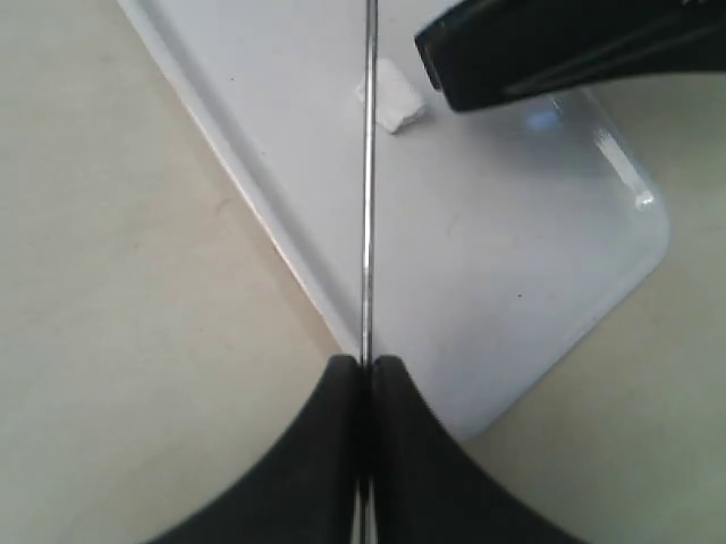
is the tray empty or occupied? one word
occupied
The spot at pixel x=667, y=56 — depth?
Approximately 5.6 inches.
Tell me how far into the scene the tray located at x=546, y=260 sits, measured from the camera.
Approximately 9.5 inches.
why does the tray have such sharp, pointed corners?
it doesn't, the corners you can see are rounded.
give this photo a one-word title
tabletop
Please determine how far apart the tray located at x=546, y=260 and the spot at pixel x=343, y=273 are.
Approximately 3.7 inches.
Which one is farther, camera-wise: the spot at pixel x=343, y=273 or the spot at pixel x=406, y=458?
The spot at pixel x=343, y=273.
